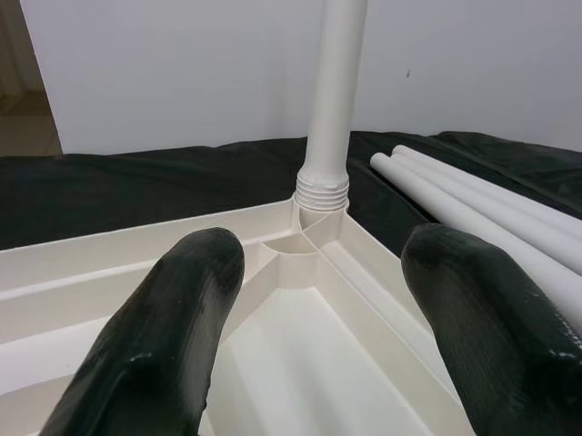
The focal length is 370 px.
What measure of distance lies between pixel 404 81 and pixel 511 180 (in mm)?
228

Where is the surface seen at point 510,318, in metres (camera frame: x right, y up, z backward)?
(0.036, -0.017, -0.063)

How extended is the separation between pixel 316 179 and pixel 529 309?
0.252 m

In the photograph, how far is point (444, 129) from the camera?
681 mm

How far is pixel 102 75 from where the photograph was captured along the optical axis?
1.409 feet

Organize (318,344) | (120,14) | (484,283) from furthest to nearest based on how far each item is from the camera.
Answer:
1. (120,14)
2. (318,344)
3. (484,283)

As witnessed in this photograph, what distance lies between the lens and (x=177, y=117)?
483 mm

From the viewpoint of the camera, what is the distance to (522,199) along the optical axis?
424mm

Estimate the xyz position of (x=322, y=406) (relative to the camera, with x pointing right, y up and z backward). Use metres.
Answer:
(0.016, -0.114, -0.223)

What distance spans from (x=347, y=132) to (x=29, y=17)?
353 mm

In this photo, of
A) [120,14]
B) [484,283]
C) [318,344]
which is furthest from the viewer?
[120,14]

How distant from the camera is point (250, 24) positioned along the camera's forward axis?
46.5cm

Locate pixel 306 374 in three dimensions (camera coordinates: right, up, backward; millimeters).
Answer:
(7, -102, -239)

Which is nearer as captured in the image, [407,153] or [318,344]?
[318,344]

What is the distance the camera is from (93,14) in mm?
400

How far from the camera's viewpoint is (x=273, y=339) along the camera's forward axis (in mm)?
260

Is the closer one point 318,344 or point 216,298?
point 216,298

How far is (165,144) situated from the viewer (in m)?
0.493

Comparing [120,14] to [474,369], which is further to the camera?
[120,14]

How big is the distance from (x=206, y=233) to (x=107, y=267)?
0.739 ft

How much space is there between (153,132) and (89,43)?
0.117 meters

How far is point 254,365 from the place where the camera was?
0.241 metres

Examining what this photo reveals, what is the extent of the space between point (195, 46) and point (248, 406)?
16.07 inches
